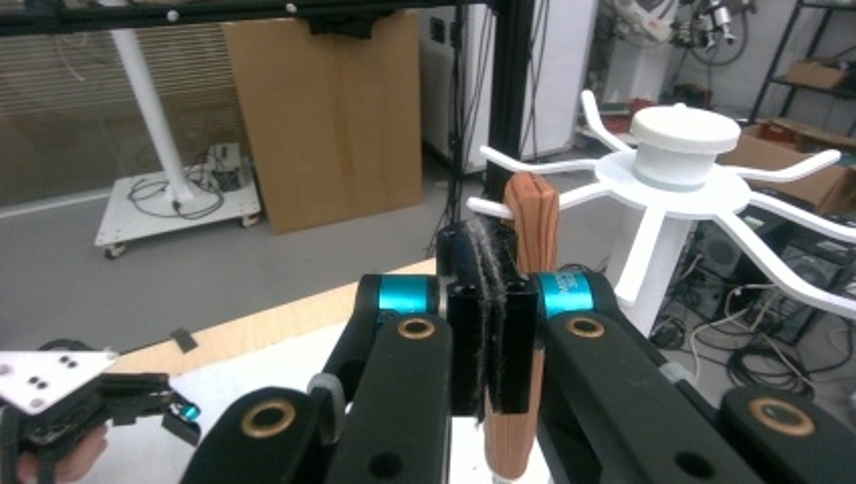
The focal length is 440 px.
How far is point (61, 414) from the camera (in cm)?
34.0
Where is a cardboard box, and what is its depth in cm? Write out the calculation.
Location: (328, 85)
Endpoints: (320, 35), (331, 221)
Size in pixels = √((331 − 320)² + (221 − 35)²) = 186 px
Actual size ≈ 78.7 cm
Distance from the camera = focal length × actual size / size in pixels = 440 × 78.7 / 186 = 186.2 cm
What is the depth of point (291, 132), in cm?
176.3
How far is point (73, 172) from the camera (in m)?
2.206
